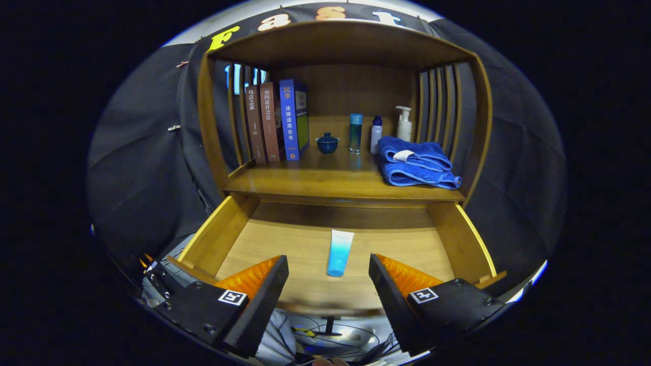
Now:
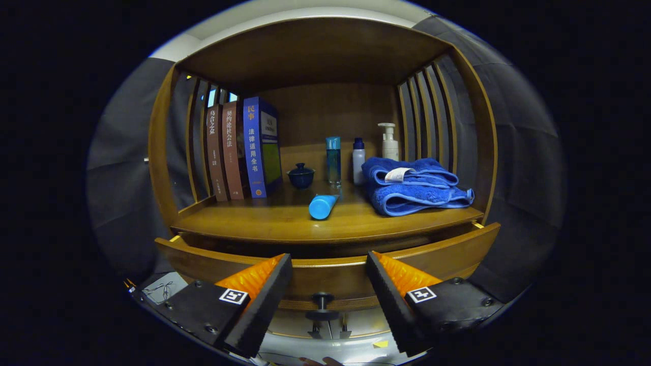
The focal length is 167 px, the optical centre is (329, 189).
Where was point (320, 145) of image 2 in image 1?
[345, 117]
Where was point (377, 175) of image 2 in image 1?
[388, 153]
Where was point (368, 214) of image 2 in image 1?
[378, 181]
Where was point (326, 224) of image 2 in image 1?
[352, 184]
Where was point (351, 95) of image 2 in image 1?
[376, 82]
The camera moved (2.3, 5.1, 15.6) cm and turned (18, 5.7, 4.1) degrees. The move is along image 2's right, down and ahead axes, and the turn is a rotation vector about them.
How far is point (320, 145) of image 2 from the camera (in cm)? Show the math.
Match in image 1: (345, 117)
Lens distortion: too large to triangulate
Depth by eye ~ 50.0 cm
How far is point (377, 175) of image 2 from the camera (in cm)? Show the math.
Match in image 1: (388, 153)
Lens distortion: too large to triangulate
Depth by eye ~ 26.1 cm
